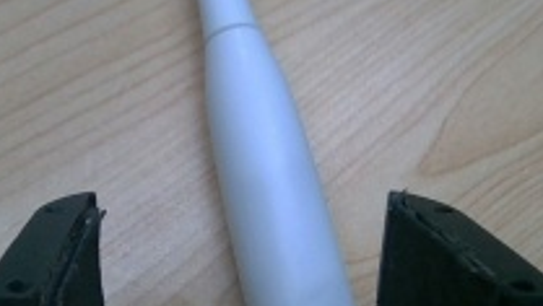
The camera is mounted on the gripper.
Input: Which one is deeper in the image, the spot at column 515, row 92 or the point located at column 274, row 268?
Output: The spot at column 515, row 92
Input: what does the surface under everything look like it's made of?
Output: it looks like wood, or something with a wood-grain finish.
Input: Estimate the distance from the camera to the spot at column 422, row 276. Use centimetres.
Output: About 9 cm
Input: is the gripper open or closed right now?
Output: it's open.
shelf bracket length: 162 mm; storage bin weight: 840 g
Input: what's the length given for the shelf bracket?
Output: the shelf bracket's length is given as 162 mm.
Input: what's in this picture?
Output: a smooth, pale, tapered object with a thin line around its narrower end is lying on a light wood-grain surface, with two dark gripper fingers at the bottom corners.
